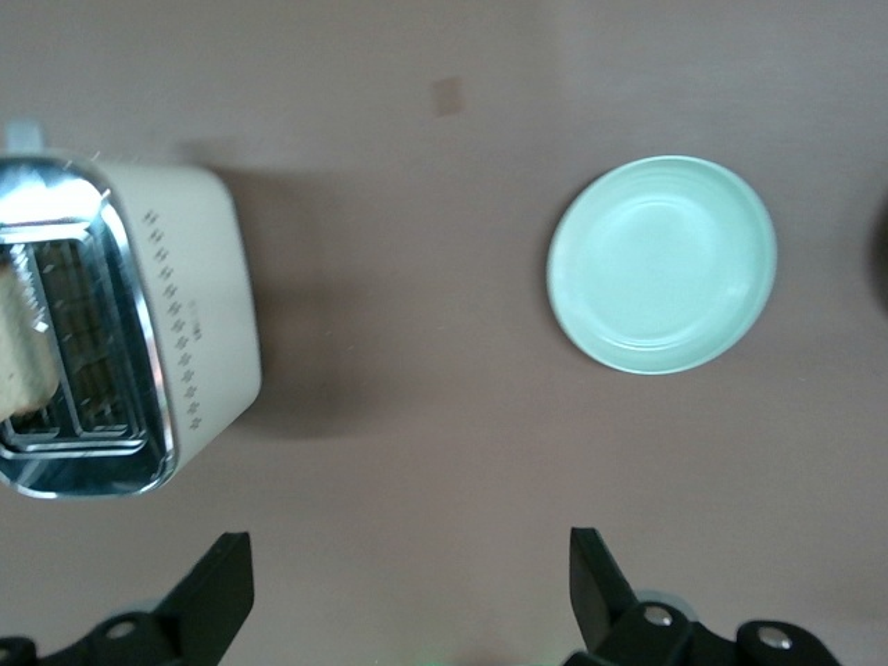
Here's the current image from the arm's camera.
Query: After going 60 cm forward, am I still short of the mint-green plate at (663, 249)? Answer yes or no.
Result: No.
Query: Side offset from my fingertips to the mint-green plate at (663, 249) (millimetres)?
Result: The lateral offset of the mint-green plate at (663, 249) from the gripper fingertips is 210 mm to the right.
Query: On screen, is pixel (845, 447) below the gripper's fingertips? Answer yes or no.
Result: No.
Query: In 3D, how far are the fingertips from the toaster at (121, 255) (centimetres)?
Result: The toaster at (121, 255) sits 30.2 cm from the gripper's fingertips.
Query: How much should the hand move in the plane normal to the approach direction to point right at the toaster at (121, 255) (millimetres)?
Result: In the gripper frame, pointing the fingers straight at the toaster at (121, 255) calls for a shift of 206 mm to the left and 100 mm up.
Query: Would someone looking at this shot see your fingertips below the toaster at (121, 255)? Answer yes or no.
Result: Yes.
